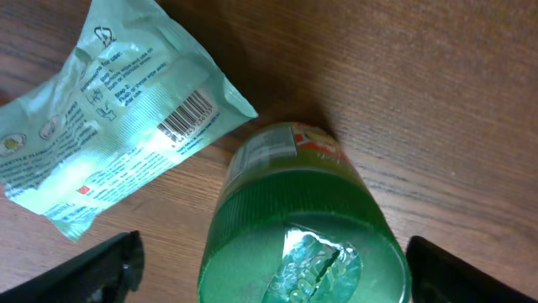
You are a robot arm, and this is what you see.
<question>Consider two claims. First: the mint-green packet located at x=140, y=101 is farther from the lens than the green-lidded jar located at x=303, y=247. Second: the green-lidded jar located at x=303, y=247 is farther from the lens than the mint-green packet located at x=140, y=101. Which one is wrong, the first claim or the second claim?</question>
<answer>The second claim.</answer>
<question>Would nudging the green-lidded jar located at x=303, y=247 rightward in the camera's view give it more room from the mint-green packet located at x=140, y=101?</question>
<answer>Yes.</answer>
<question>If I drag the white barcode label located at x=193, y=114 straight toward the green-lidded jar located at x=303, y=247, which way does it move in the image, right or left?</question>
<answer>Right.</answer>
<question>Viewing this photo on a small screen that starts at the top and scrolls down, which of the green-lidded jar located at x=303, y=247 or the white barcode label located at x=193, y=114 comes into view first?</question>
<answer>The white barcode label.</answer>
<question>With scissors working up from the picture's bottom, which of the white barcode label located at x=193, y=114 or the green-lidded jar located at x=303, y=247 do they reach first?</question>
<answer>The green-lidded jar.</answer>
